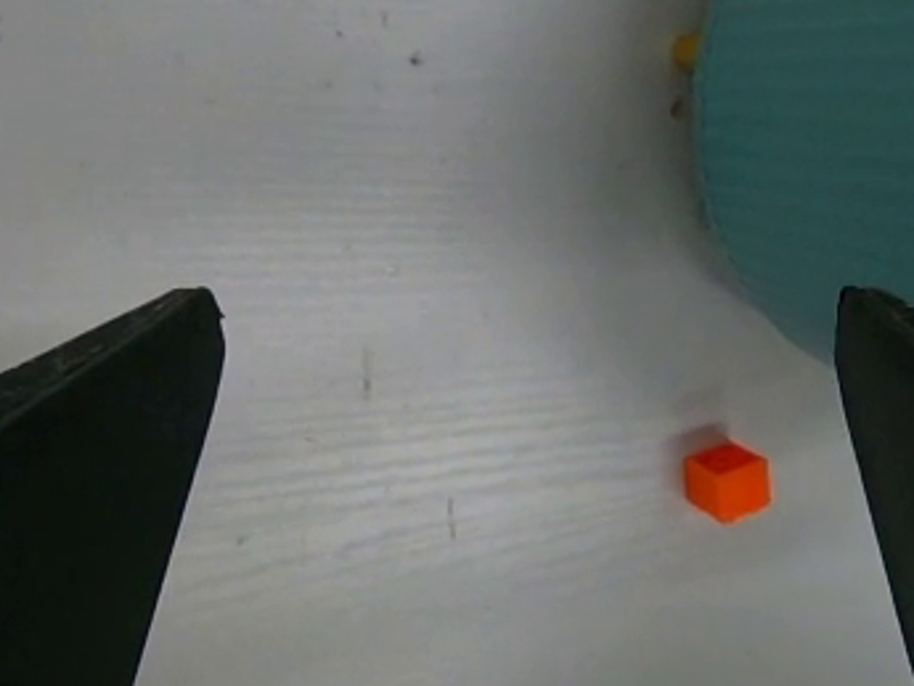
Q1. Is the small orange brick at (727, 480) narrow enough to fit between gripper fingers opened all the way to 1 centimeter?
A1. no

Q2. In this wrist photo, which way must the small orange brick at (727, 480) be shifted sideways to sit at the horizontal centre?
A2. left

